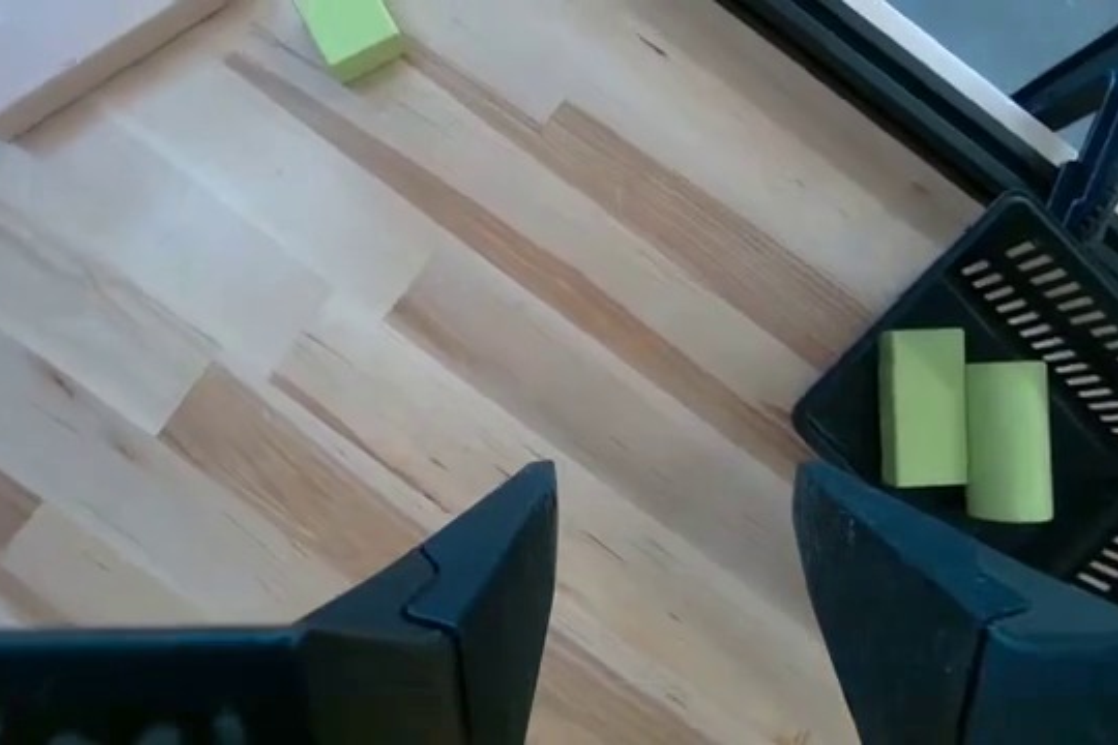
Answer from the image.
width across the light green block near 922,354: 3.2 cm.
the light green block near 922,354 len: 6.0 cm.
the light green block near 922,354 camera range: 25.8 cm.
